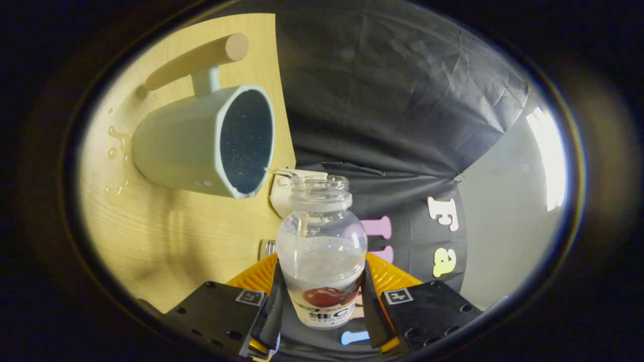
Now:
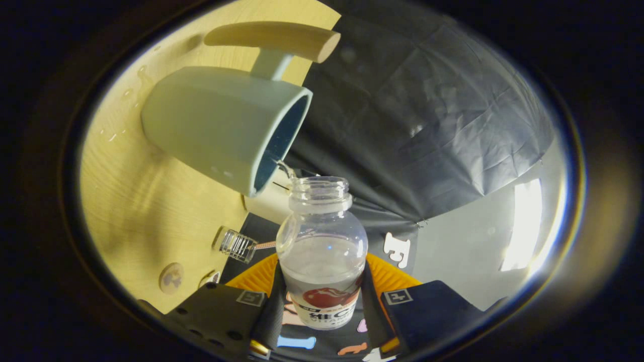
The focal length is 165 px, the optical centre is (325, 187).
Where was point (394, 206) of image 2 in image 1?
[424, 168]
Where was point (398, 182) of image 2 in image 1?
[418, 144]
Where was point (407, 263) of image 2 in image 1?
[459, 224]
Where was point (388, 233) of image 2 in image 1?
[429, 198]
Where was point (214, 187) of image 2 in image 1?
[237, 204]
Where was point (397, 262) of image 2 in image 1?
[448, 226]
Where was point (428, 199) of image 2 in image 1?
[455, 151]
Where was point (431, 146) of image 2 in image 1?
[432, 99]
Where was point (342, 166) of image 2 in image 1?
[358, 145]
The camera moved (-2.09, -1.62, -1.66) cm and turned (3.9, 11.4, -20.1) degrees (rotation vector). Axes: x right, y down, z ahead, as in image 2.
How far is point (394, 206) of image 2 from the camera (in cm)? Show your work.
Match in image 1: (424, 168)
Lens distortion: too large to triangulate
Depth by eye ≈ 126.7 cm
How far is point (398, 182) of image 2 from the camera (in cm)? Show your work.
Match in image 1: (418, 144)
Lens distortion: too large to triangulate
Depth by eye ≈ 104.1 cm
